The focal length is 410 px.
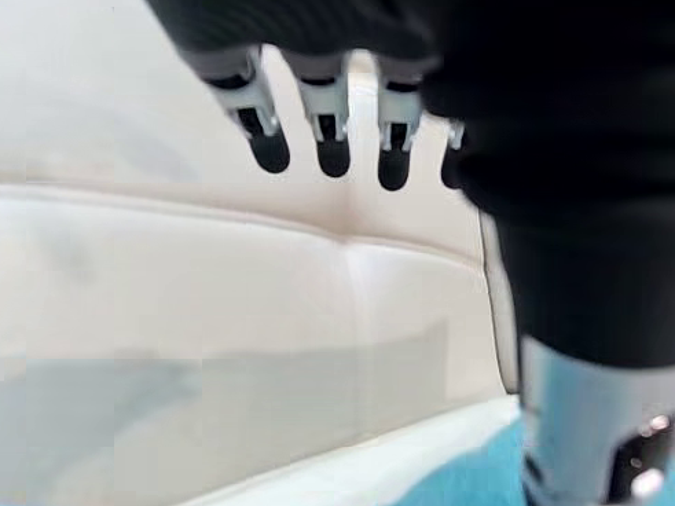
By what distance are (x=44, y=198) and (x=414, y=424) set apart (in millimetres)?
354

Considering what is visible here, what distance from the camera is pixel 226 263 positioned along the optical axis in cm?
32.2

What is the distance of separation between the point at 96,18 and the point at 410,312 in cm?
36.0

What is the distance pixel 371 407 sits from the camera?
0.39 m

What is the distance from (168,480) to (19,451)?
0.08 m

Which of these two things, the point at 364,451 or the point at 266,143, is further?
the point at 364,451

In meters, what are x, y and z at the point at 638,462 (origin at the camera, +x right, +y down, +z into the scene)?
(0.053, 0.037, 0.066)

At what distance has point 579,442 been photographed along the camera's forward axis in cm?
6.9

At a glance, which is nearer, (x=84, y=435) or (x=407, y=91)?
(x=407, y=91)

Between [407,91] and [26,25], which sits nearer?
[407,91]

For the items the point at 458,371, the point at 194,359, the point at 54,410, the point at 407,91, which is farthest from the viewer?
the point at 458,371

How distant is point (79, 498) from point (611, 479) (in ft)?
0.87

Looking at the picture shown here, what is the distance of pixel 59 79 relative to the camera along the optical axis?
280 millimetres

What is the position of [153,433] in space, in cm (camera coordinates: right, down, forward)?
(-11.0, 10.9, 26.5)

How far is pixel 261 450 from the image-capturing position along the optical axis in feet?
1.01

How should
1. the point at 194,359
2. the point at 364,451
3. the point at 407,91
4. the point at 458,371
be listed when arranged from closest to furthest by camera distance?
1. the point at 407,91
2. the point at 194,359
3. the point at 364,451
4. the point at 458,371

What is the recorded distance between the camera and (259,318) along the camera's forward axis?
1.082 ft

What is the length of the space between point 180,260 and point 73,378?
0.301 feet

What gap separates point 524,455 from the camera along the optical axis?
8.0cm

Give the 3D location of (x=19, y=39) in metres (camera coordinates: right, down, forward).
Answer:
(-0.186, -0.126, 0.272)

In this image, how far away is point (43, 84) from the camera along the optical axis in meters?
0.27

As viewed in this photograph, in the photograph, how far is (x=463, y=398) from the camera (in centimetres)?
47.2

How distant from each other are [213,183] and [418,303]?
255mm
